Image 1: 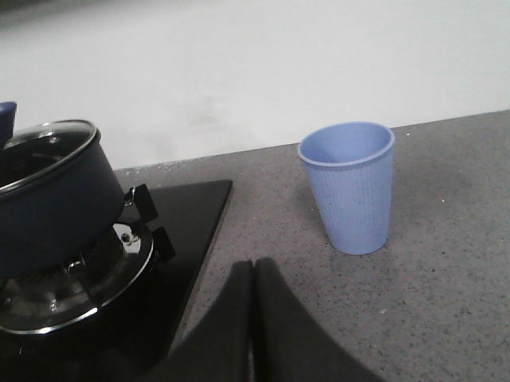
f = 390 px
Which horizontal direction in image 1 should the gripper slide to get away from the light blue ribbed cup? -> left
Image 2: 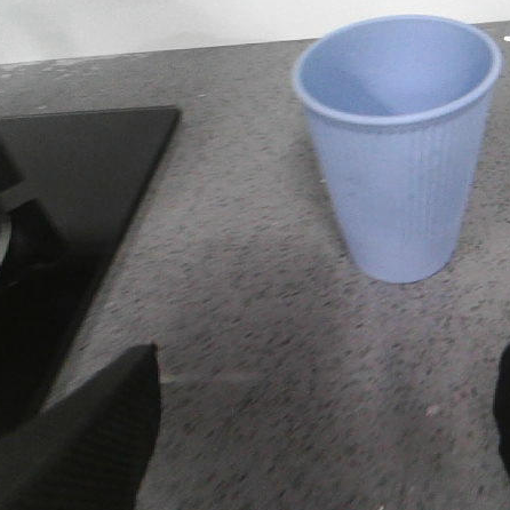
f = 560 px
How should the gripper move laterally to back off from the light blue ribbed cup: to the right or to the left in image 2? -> left
